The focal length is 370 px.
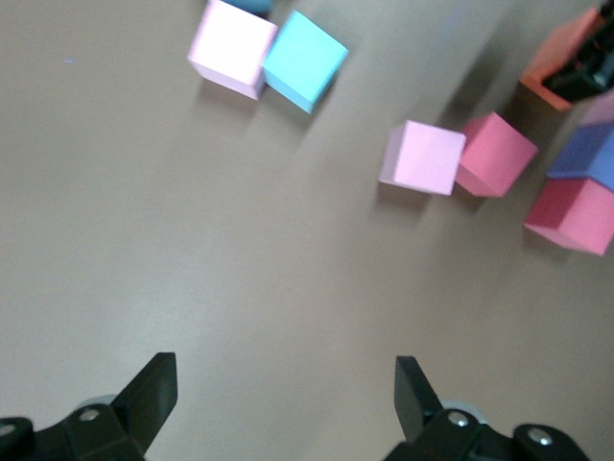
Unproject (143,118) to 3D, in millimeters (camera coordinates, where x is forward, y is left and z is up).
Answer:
(406, 183, 127)

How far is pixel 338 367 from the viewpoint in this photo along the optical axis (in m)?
0.453

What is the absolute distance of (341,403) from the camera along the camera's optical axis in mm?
460

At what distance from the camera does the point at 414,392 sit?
122mm

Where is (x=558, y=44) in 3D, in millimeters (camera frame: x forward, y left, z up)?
(362, -244, 186)

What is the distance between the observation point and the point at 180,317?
0.438 m

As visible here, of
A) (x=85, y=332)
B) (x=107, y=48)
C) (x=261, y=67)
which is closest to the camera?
(x=261, y=67)

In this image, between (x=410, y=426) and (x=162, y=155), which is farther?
(x=162, y=155)

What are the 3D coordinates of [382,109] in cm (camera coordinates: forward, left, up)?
(41.4, -8.1, 13.9)

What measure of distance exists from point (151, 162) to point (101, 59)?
0.120 meters

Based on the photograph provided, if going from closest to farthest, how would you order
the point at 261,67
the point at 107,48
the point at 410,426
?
the point at 410,426 < the point at 261,67 < the point at 107,48

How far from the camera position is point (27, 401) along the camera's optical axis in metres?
0.445

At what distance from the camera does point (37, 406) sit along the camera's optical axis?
0.446m

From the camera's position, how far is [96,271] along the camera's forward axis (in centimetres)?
42.7

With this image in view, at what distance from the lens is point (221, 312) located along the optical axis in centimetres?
43.9

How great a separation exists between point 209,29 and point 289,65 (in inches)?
3.14

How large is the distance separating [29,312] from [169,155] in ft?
0.816

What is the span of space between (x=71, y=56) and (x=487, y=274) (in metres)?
0.528

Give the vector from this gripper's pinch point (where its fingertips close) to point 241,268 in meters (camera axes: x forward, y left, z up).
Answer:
(0.268, 0.069, 0.023)

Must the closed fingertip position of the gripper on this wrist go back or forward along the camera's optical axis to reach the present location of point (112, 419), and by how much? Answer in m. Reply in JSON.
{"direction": "back", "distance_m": 0.058}

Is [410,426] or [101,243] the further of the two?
[101,243]

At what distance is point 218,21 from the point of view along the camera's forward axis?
0.340m

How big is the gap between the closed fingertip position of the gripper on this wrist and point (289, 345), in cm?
29.2

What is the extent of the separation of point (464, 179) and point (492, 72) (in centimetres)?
12.8

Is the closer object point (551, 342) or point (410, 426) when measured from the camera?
point (410, 426)

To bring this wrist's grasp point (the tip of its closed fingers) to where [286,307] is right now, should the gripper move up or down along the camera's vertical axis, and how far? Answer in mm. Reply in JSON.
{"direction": "down", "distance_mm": 24}

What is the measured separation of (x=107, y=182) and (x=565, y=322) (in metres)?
0.569
